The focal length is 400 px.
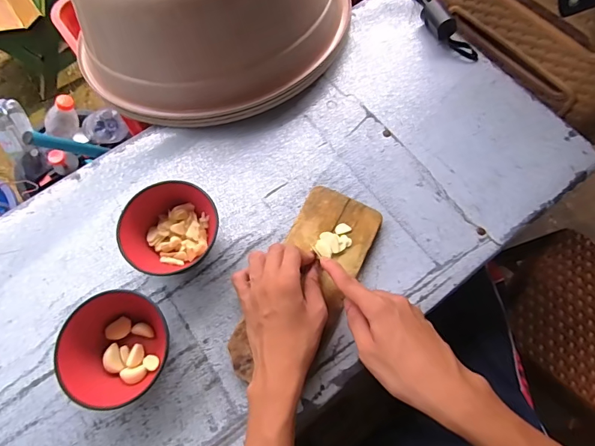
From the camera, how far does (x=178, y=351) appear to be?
0.452 meters

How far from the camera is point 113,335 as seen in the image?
0.444 m

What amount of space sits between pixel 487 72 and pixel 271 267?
0.419 meters

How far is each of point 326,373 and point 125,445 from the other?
219mm

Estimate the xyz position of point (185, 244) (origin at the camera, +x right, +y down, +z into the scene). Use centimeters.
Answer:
(-13.2, 2.5, 47.6)

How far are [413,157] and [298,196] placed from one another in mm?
162

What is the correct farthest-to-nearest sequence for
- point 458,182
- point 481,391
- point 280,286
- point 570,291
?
point 570,291 > point 458,182 > point 280,286 > point 481,391

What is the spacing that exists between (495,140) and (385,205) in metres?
0.183

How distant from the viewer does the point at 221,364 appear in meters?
0.450

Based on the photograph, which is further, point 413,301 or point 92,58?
point 92,58

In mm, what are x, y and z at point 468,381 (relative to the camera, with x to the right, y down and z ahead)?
(140, 130, 343)

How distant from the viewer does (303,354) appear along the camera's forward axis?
39.5 centimetres

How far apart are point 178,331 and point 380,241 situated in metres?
0.259

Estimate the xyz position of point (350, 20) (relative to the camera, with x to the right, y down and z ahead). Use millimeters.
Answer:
(80, -307, 594)

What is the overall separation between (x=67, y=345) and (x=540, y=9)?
2.320ft

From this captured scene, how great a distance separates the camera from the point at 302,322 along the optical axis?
40.3 centimetres

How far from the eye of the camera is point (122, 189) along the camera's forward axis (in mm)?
513

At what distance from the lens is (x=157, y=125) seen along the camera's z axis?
53.7 centimetres

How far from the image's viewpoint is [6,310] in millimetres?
468

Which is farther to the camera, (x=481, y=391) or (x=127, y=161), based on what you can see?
(x=127, y=161)

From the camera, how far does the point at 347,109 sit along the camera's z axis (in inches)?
21.81

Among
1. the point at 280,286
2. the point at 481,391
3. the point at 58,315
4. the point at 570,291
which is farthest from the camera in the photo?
the point at 570,291

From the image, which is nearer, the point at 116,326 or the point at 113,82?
the point at 116,326
